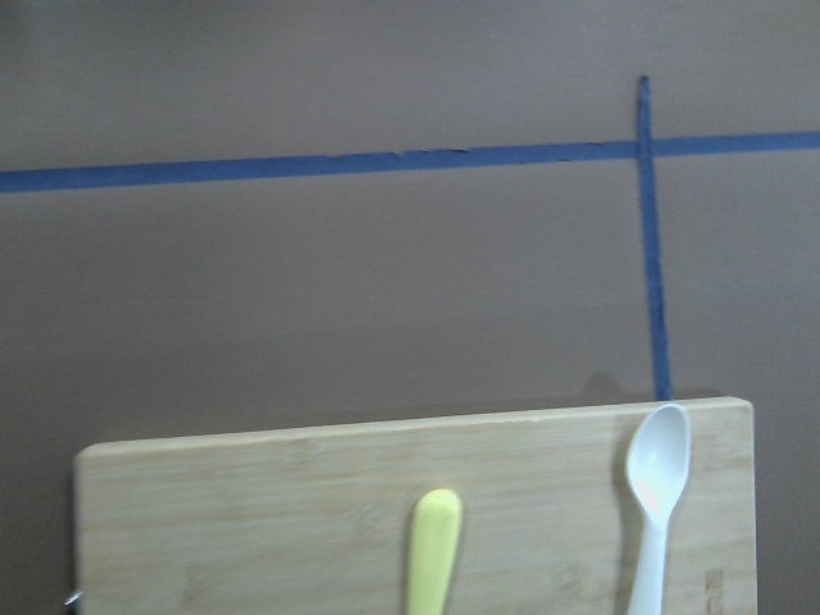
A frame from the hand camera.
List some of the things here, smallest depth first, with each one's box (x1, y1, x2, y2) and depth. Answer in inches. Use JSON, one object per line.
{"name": "wooden cutting board", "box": [76, 397, 756, 615], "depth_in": 10.9}
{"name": "yellow-green utensil", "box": [406, 489, 463, 615], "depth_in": 11.0}
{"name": "blue tape", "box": [0, 141, 636, 193], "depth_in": 11.2}
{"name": "white plastic spoon", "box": [625, 404, 691, 615], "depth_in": 11.7}
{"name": "blue tape", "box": [637, 77, 674, 401], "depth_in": 12.7}
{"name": "blue tape", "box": [655, 132, 820, 158], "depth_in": 12.9}

